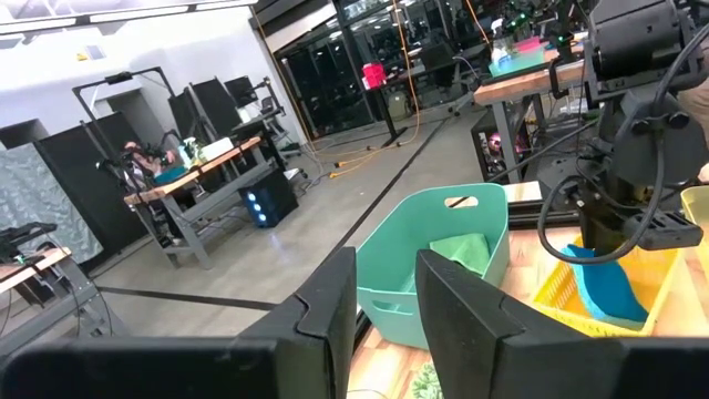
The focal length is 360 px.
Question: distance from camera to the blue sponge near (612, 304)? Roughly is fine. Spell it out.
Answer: Sixteen inches.

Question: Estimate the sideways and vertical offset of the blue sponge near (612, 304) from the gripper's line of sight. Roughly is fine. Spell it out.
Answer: Right eleven inches, down seven inches.

